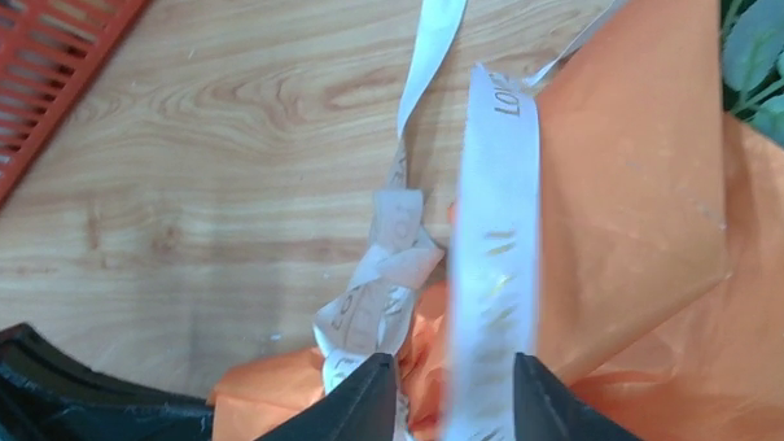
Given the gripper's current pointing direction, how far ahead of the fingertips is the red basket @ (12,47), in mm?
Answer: 293 mm
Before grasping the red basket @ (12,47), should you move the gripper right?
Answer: Nope
